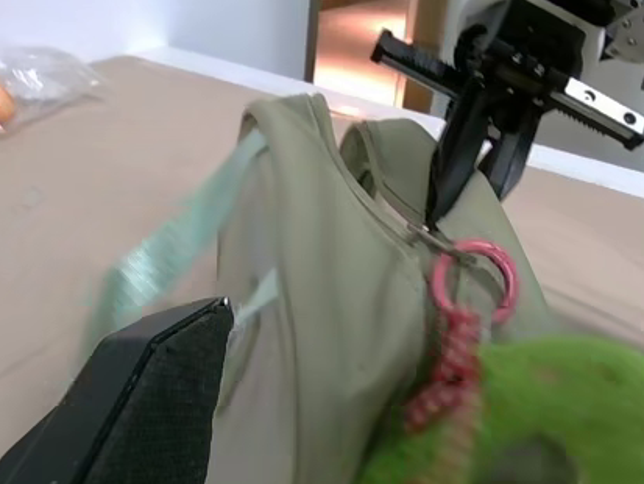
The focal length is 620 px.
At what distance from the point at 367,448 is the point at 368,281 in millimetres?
54

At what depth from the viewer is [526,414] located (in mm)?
167

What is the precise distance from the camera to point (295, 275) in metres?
0.200

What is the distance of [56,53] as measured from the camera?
71.8cm

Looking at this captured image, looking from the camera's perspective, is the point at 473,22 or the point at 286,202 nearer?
the point at 286,202

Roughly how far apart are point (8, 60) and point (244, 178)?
0.557 m

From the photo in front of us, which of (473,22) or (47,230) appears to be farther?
(47,230)

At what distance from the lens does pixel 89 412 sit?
0.068 metres

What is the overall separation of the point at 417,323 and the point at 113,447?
14.4 cm

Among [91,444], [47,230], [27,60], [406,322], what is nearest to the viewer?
[91,444]

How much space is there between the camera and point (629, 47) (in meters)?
0.308

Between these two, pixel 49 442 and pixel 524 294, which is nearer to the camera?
pixel 49 442

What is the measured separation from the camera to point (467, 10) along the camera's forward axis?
0.903 ft

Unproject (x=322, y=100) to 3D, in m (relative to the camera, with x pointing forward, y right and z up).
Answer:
(0.257, 0.001, 0.057)

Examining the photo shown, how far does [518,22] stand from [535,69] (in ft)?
0.067

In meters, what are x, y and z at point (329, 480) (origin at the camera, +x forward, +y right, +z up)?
(0.182, 0.002, -0.071)

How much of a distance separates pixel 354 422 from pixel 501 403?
0.146 feet

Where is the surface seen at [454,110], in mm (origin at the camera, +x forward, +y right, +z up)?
(272, 59, 58)

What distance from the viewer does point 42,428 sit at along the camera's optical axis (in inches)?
2.68

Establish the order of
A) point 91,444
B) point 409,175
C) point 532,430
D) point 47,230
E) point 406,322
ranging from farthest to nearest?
point 47,230 → point 409,175 → point 406,322 → point 532,430 → point 91,444

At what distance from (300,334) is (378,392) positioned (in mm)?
30

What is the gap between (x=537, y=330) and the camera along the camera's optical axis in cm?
21.5

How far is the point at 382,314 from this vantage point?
200 mm
